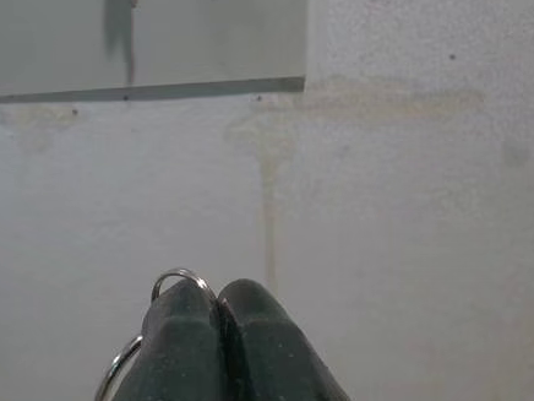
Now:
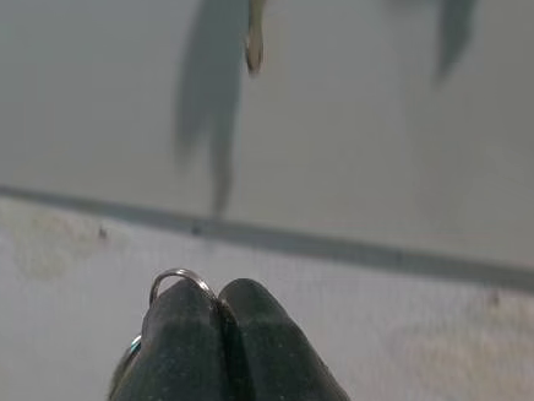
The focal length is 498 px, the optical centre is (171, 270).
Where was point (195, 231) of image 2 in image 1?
[125, 98]
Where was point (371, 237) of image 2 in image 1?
[205, 79]
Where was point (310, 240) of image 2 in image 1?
[180, 88]
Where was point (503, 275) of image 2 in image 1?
[259, 84]
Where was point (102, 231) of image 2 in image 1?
[74, 110]
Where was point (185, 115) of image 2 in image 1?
[113, 34]
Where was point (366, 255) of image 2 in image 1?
[205, 89]
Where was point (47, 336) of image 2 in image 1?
[44, 192]
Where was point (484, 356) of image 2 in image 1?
[262, 127]
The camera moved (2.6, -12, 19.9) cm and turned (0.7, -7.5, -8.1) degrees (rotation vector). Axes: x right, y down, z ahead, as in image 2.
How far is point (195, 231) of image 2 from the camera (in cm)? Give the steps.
Match in image 1: (125, 98)
Lens distortion: small
Corrected for the turn = (125, 98) rotated by (-0.7, 7.5, 8.1) degrees = (214, 105)
Parallax in y = 105 - 231 = -126 px
Pixels from centre = 105 - 270 = -165 px
Depth = (focal length × move down - pixels from centre × move ahead) / parallax = (498 × (-12) - (-165) × 19.9) / (-126) = (-5976 - (-3283.5)) / (-126) = -2692.5 / (-126) = 21.4 cm
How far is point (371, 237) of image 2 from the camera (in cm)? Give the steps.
Match in image 1: (205, 79)
Lens distortion: small
Corrected for the turn = (205, 79) rotated by (-0.7, 7.5, 8.1) degrees = (298, 93)
Parallax in y = 93 - 237 = -144 px
Pixels from centre = 93 - 270 = -177 px
Depth = (focal length × move down - pixels from centre × move ahead) / parallax = (498 × (-12) - (-177) × 19.9) / (-144) = (-5976 - (-3522.3)) / (-144) = -2453.7 / (-144) = 17.0 cm
